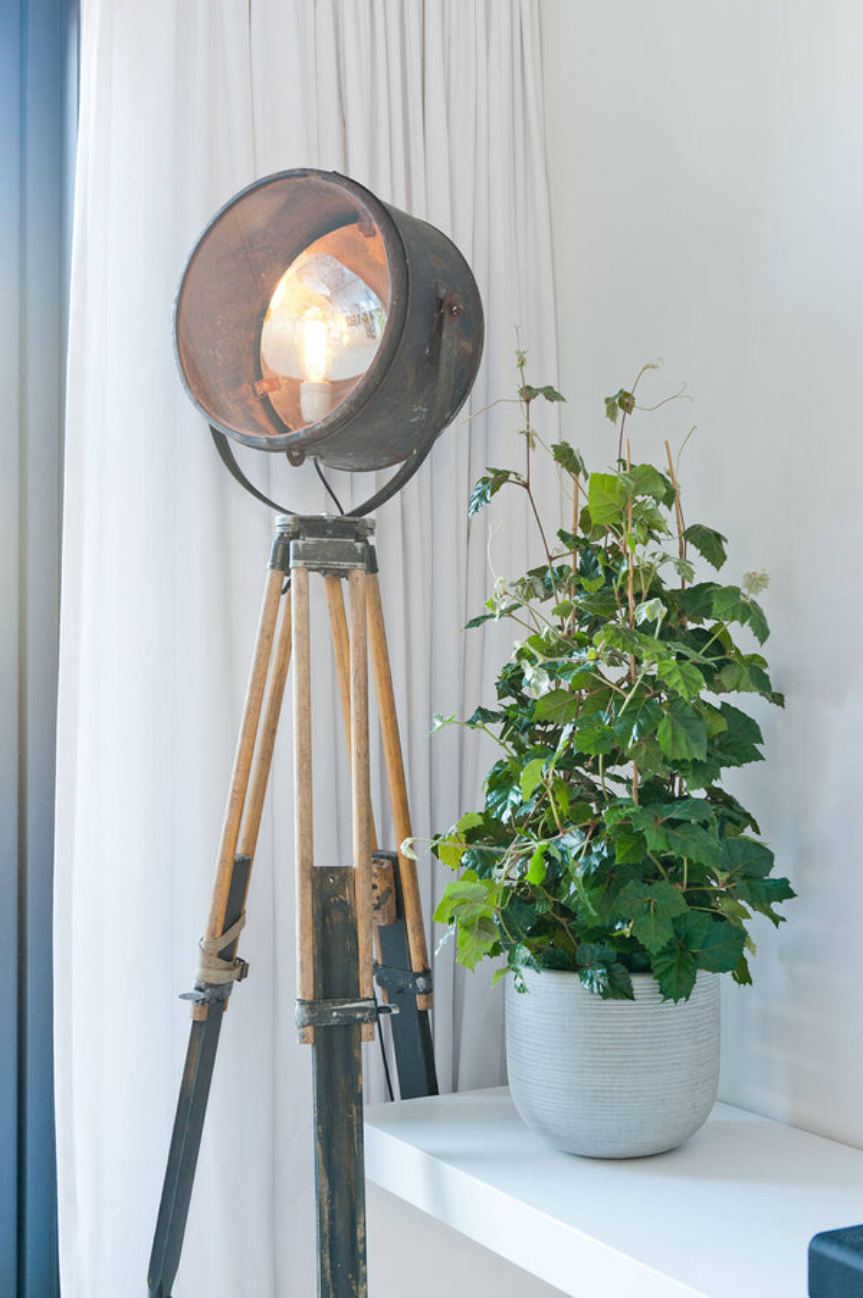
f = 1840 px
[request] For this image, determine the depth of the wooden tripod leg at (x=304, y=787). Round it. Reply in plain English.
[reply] About 226 centimetres.
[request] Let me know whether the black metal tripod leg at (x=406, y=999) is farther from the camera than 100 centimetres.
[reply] Yes.
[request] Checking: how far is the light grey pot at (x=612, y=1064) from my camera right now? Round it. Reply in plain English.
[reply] It's about 215 centimetres away.
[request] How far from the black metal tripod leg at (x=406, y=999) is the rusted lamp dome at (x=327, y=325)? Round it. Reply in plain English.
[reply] Roughly 90 centimetres.
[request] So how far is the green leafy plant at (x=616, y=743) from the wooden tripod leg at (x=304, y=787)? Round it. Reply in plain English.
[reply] Close to 39 centimetres.
